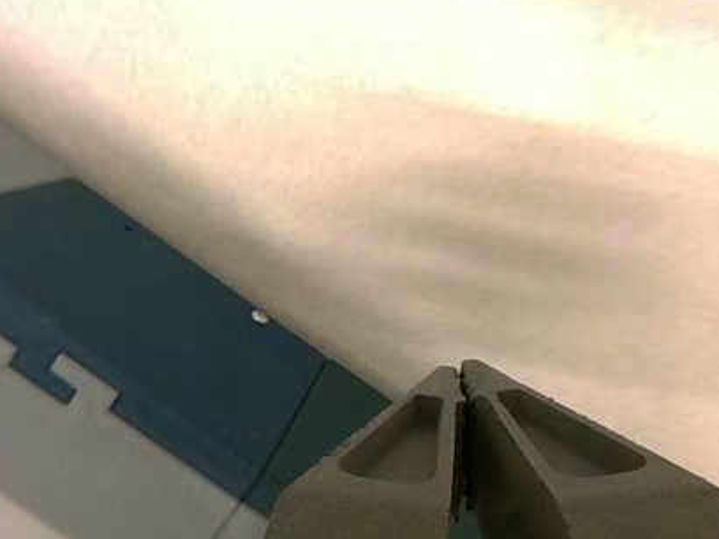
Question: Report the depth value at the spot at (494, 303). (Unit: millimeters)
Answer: 243 millimeters

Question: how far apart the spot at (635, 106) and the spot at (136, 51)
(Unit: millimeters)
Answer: 158 millimeters

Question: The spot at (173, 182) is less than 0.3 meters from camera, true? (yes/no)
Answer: yes

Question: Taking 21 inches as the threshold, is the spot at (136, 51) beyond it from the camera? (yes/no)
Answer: no

